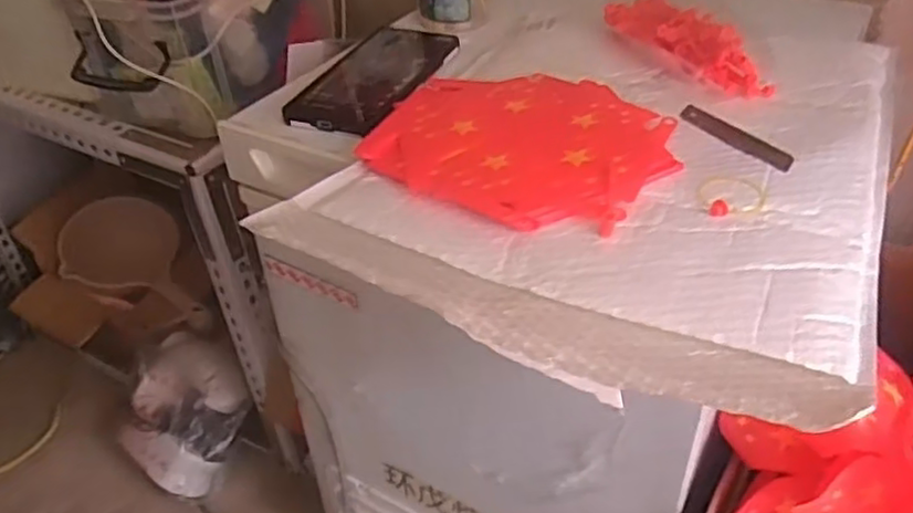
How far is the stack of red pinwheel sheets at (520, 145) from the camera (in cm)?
48.7
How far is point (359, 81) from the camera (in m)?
0.573
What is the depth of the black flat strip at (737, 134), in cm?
49.2
